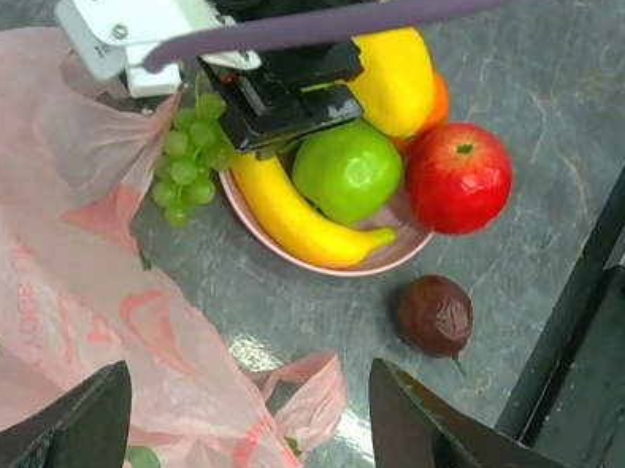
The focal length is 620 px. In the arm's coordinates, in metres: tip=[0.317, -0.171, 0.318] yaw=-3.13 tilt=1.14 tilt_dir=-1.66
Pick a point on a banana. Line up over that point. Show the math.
Banana: at (314, 240)
Spot straight below the gripper: (186, 418)
Error right in the image ≈ 0.103 m
Error up in the image ≈ 0.137 m
Image right, in the arm's axes = (cos(yaw), sin(yaw)) = (cos(-3.13), sin(-3.13)) = (-1.000, -0.012)
Image up, in the arm's axes = (-sin(yaw), cos(yaw)) = (0.012, -1.000)
Move = error right · image right + error up · image up = 0.103 · (-1.000, -0.012) + 0.137 · (0.012, -1.000) = (-0.101, -0.138) m
New position = tip + move = (0.317, -0.171) + (-0.101, -0.138) = (0.216, -0.309) m
Distance to move = √((-0.101)² + (-0.138)²) = 0.171 m
Lined up before the move (within 0.02 m)? 0.171 ≥ 0.02, so no
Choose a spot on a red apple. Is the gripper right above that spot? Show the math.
Red apple: at (459, 176)
Spot straight below the gripper: (186, 418)
Error right in the image ≈ 0.194 m
Error up in the image ≈ 0.172 m
Image right, in the arm's axes = (cos(yaw), sin(yaw)) = (cos(-3.13), sin(-3.13)) = (-1.000, -0.012)
Image up, in the arm's axes = (-sin(yaw), cos(yaw)) = (0.012, -1.000)
Move = error right · image right + error up · image up = 0.194 · (-1.000, -0.012) + 0.172 · (0.012, -1.000) = (-0.192, -0.174) m
New position = tip + move = (0.317, -0.171) + (-0.192, -0.174) = (0.125, -0.345) m
Distance to move = √((-0.192)² + (-0.174)²) = 0.259 m
Lined up (within 0.02 m)? 0.259 ≥ 0.02, so no
